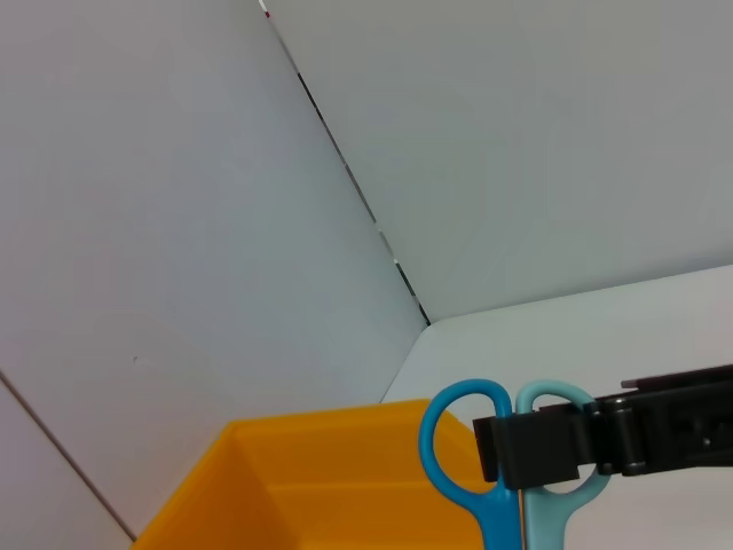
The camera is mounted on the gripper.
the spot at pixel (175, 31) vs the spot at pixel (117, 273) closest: spot at pixel (117, 273)
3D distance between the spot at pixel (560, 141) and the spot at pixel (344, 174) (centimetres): 21
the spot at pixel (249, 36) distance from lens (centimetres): 61
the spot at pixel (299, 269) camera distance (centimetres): 60
